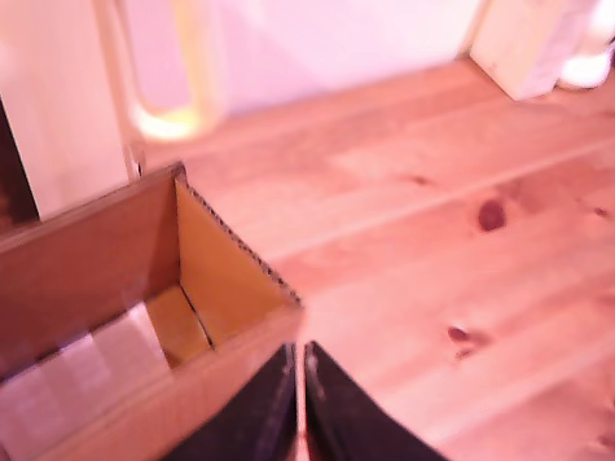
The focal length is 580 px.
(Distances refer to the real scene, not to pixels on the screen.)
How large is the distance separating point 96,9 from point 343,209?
0.924 feet

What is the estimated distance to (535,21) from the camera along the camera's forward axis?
2.034 feet

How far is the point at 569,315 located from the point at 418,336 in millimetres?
132

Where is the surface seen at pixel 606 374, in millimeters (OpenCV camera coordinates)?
(230, 112, 466)

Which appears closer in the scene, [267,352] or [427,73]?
[267,352]

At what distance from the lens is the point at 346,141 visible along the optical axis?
1.950 feet

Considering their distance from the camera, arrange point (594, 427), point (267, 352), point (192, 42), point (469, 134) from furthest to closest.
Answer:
1. point (469, 134)
2. point (594, 427)
3. point (192, 42)
4. point (267, 352)

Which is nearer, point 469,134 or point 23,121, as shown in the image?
point 23,121

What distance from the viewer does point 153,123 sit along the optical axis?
40.4 centimetres

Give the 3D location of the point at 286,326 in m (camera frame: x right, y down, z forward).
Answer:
(-0.010, 0.045, 0.274)

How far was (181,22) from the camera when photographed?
0.337 m

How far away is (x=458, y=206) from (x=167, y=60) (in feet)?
0.978

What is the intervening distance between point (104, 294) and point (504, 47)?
1.712 feet

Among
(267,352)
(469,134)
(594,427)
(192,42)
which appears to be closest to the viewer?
(267,352)

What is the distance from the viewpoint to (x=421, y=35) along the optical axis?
0.651m

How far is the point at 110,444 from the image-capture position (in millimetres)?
245

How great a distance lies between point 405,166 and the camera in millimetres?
582

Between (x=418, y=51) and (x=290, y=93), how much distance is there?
159 millimetres

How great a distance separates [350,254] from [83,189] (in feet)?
0.744

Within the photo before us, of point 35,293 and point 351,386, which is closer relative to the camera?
point 351,386

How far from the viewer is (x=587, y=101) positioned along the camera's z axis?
2.254 ft

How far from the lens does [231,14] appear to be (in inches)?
20.33

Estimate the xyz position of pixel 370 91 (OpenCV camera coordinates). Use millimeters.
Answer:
(70, -154, 651)
